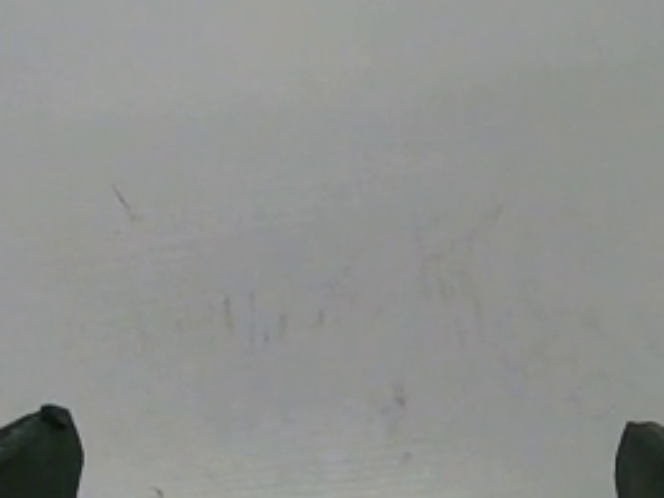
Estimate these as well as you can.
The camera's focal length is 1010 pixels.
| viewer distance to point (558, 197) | 0.407 m |
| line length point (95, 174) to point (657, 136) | 0.230 m |
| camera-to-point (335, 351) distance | 0.383 m |
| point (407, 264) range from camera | 0.396 m |
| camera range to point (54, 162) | 0.406 m |
